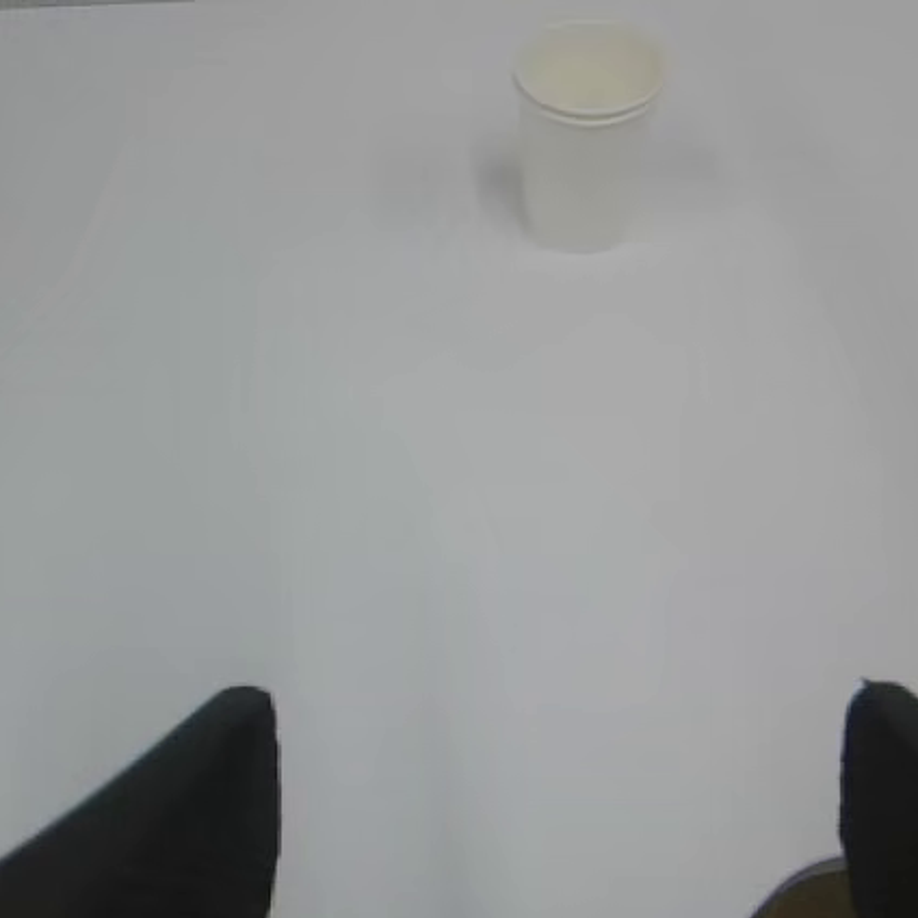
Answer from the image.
> What depth would a depth sensor at the camera report for the cup at x=587, y=135 in cm?
Looks like 47.4cm.
> The cup at x=587, y=135 on the left side of the tool?
No
> Up or down in the image to point at the cup at x=587, y=135?
Up, in the camera frame.
